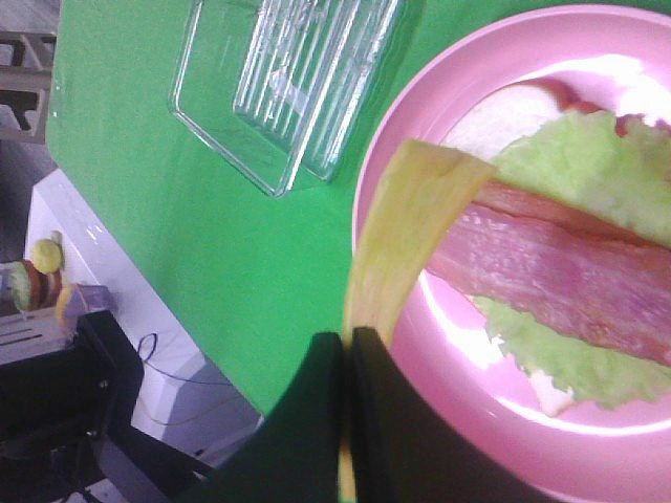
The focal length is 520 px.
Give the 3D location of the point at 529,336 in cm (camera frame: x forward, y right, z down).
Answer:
(23.7, 8.7, 4.7)

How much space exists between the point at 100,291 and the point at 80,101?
0.58 m

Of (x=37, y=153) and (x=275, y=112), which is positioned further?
(x=37, y=153)

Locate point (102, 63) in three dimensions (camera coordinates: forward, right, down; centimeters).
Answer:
(54.2, -23.9, -17.4)

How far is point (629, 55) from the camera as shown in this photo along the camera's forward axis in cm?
21.9

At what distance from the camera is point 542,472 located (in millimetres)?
241

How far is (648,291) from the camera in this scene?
0.20 metres

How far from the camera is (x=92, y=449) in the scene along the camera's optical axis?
21.69 inches

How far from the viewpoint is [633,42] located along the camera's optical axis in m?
0.21

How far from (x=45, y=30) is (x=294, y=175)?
2.77m

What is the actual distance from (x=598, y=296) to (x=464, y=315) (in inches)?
3.28

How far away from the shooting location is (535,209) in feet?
0.75

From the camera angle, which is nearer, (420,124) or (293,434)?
(293,434)

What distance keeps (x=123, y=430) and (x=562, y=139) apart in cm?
50.0

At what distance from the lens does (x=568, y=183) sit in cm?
22.2

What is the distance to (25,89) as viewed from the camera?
2118 mm

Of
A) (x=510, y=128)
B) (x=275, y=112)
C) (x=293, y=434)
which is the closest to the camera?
(x=293, y=434)

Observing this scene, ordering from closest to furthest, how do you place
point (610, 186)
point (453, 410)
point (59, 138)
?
point (610, 186), point (453, 410), point (59, 138)

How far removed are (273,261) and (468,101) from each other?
7.58 inches

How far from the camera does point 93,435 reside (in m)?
0.54

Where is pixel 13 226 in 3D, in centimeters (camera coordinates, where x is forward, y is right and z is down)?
(307.2, -187.0, -3.5)

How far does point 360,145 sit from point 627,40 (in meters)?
0.16
